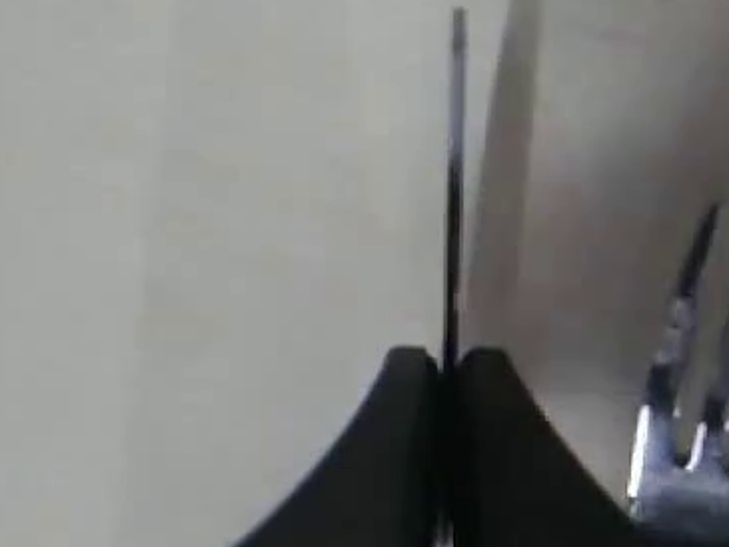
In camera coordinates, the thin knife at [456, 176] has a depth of 5 inches.
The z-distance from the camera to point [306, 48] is 5 inches.
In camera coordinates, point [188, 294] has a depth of 6 inches.
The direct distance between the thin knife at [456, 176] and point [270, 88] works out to 1 inch.
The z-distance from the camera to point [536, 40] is 5 inches.
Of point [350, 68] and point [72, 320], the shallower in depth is point [350, 68].
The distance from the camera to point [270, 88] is 5 inches.
